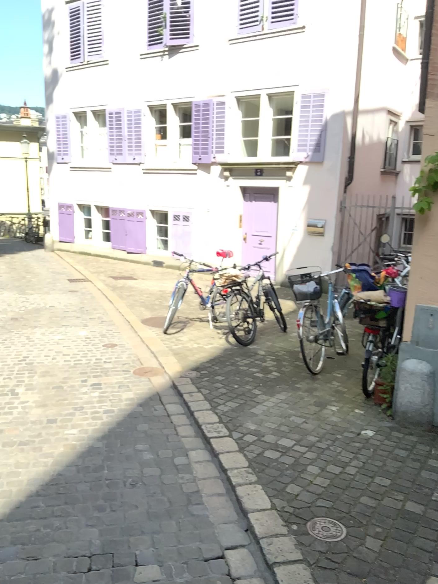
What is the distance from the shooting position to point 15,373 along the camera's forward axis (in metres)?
4.68

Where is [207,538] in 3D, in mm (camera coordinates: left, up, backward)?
(53, -1173, -2401)

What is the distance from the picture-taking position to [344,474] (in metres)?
2.98

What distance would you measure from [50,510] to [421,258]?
116 inches

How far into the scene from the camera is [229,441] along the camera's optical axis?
11.1ft

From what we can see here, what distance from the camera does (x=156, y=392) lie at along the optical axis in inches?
168

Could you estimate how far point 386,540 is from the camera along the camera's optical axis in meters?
2.37

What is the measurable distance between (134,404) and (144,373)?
73cm

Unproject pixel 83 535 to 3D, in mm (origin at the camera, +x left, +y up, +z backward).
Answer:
(640, -1151, -2380)

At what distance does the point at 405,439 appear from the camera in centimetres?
355

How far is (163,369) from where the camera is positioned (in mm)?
4853

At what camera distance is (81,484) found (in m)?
2.83

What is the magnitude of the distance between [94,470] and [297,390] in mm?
2028

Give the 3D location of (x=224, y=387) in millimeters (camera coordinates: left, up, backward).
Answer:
(-46, -833, -4379)

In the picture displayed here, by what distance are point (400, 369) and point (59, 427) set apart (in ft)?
8.35

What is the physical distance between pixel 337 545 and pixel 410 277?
216 cm

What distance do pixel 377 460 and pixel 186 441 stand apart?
1235 millimetres

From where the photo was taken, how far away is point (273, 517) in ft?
8.29
